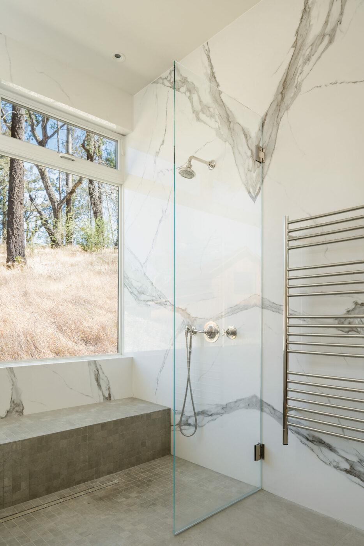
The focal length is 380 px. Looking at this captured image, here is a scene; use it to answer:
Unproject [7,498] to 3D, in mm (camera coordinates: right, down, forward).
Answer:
(-893, 1152, 1942)

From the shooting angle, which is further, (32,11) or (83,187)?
(83,187)

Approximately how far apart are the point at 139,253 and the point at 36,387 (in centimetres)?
125

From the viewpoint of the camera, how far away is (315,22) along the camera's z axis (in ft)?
6.70

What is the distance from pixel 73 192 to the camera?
3.01 m

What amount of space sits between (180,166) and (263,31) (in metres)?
1.22

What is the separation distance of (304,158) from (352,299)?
2.64 ft

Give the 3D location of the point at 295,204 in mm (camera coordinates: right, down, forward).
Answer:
(631, -378, 2104)

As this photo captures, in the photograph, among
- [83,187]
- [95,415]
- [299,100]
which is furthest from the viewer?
[83,187]

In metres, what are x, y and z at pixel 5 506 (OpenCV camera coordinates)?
(-0.90, 1.19, 1.94)

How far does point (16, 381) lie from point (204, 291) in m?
1.47

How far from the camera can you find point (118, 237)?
10.8 feet

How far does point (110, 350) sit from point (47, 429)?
994 mm

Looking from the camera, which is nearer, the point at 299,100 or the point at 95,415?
the point at 299,100

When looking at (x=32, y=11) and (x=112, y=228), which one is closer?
(x=32, y=11)

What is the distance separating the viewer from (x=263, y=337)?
2.21 meters

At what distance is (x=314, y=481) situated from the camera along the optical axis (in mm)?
1918

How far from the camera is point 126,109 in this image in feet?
10.6

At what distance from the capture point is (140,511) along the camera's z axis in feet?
6.41

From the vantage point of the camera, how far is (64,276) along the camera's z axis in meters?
2.90

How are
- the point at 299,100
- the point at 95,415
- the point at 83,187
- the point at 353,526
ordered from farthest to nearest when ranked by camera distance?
the point at 83,187 > the point at 95,415 > the point at 299,100 > the point at 353,526

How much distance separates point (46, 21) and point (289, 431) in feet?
9.45

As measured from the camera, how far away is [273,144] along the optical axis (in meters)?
2.23
